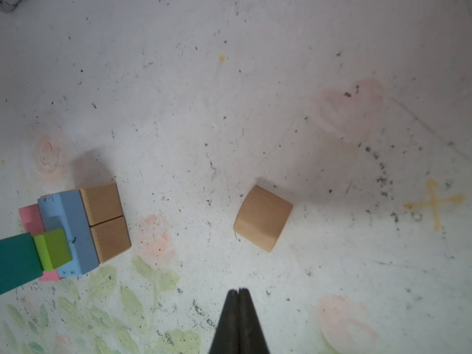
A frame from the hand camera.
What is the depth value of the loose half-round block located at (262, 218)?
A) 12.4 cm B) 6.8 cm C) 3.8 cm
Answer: A
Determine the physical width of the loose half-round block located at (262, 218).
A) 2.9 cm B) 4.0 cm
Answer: A
